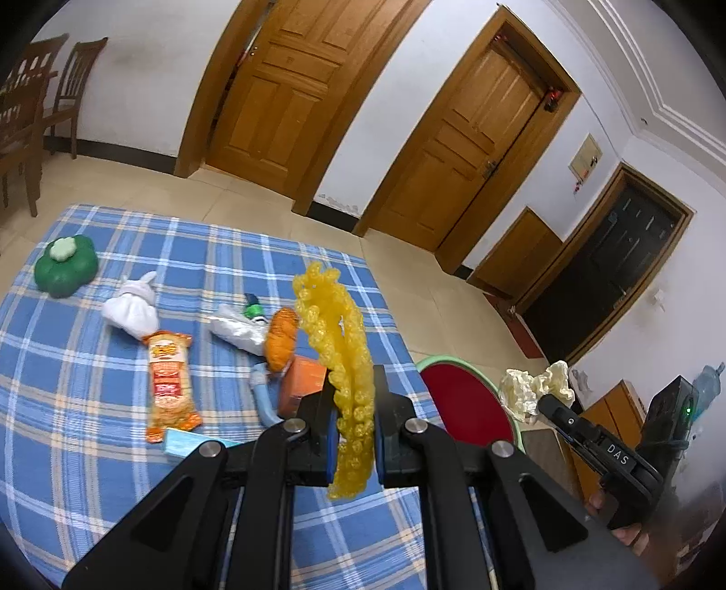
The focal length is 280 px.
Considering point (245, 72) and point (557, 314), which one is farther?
point (557, 314)

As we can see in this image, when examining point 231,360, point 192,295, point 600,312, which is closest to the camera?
point 231,360

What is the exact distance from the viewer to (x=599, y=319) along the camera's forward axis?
1.807 meters

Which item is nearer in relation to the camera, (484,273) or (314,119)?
(314,119)

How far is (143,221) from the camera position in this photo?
0.314 m

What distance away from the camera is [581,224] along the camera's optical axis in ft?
6.559

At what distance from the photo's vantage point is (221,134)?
5.150 ft

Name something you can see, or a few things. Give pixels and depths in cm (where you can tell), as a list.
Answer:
- orange carton (301, 384): 21.9 cm
- bucket (467, 400): 48.7 cm
- wad (532, 387): 20.4 cm
- silver wrapper (239, 331): 25.1 cm
- yellow foam fruit net (339, 345)
- green flower-shaped lid (66, 265)

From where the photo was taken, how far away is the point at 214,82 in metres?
1.117

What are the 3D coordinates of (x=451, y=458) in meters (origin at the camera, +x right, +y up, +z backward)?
(0.024, -0.042, -0.063)

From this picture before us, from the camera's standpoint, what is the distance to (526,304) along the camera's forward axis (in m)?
2.568

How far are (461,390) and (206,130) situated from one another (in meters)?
2.035

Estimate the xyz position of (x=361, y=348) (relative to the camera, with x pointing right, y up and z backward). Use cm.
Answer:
(0.1, -1.6, -8.9)

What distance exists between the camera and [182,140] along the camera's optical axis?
1.279 meters

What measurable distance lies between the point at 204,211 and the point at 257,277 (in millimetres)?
1297

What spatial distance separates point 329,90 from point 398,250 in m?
1.301

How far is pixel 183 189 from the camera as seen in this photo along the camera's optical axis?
4.493 feet

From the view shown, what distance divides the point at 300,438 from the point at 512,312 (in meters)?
2.719
